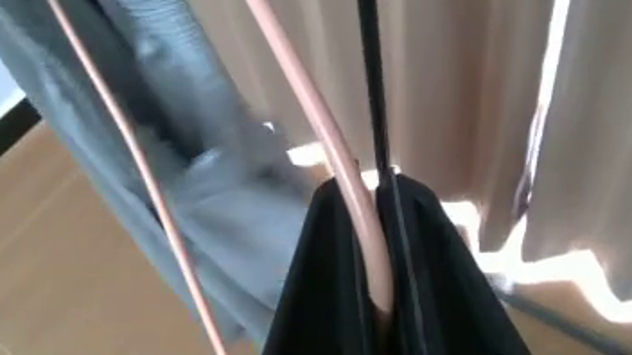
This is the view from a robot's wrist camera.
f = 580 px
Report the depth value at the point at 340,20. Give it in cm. About 90.6 cm
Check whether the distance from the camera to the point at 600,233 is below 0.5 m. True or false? False
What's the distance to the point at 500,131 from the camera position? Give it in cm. About 91.8 cm
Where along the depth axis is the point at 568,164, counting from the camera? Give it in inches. About 34.6 in
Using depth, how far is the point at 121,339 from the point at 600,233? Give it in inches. About 39.0 in
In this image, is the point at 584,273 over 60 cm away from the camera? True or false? True
